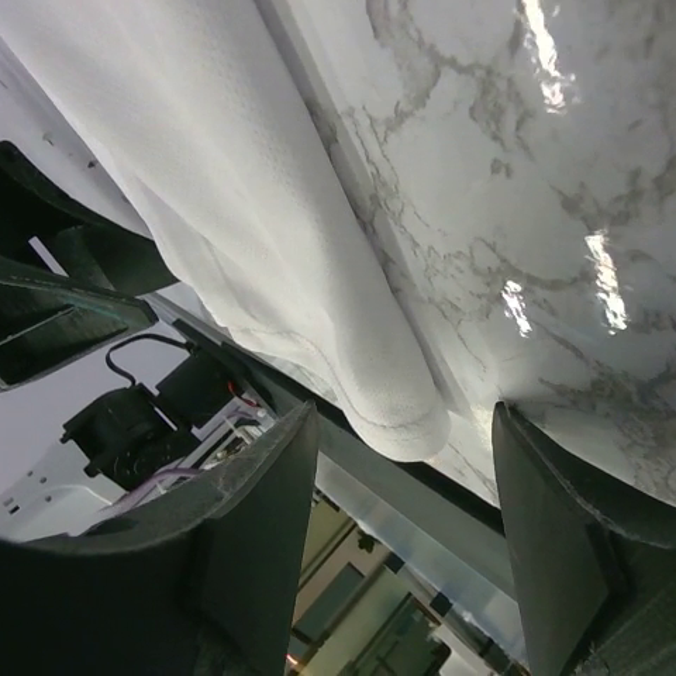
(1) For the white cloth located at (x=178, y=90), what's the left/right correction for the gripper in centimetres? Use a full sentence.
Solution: Laterally, the white cloth located at (x=178, y=90) lies away from the gripper tips by 4.5 centimeters to the left.
